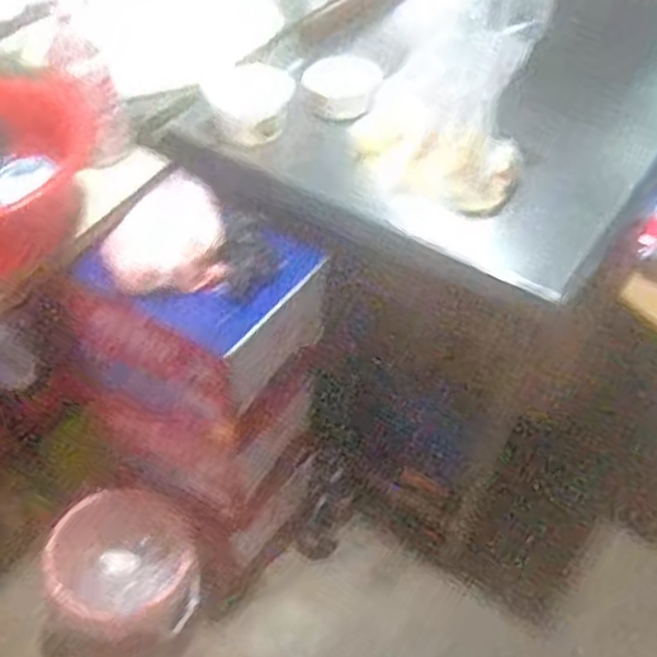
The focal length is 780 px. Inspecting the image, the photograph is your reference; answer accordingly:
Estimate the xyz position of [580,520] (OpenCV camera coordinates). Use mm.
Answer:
(505, 388, 1568)

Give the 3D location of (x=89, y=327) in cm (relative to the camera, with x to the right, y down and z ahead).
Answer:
(-34.6, 0.0, 111.6)

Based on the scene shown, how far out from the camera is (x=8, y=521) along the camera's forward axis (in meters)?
1.252

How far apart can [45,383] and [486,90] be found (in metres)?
0.744

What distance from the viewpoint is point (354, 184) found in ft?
3.747

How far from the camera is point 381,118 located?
1.105 meters

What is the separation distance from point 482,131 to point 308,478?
2.306 ft

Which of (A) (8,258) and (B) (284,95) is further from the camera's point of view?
(B) (284,95)

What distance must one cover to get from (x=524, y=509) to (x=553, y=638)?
9.98 inches

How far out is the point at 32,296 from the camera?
103.9cm

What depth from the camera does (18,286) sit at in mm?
1015

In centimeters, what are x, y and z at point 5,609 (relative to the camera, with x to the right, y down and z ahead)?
(-52.9, 46.0, 122.8)

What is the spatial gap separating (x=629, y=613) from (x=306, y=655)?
2.105 ft

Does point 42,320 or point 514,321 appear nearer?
point 42,320

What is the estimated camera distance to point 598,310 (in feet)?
5.008

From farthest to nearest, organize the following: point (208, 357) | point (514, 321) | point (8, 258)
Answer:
point (514, 321), point (208, 357), point (8, 258)

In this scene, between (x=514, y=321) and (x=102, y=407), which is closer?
(x=102, y=407)

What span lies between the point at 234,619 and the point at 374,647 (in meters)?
0.277

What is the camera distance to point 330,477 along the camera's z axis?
145.0cm

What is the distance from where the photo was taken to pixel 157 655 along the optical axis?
52.35 inches

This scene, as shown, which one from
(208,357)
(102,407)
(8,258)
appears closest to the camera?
(8,258)

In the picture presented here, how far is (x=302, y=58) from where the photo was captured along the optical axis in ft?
4.312

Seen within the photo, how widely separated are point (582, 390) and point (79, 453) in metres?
0.961
